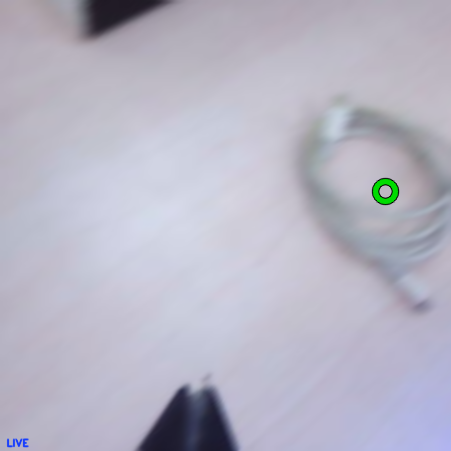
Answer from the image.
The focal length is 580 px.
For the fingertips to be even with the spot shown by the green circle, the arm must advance 7.7 in.
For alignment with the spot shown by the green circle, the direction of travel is right.
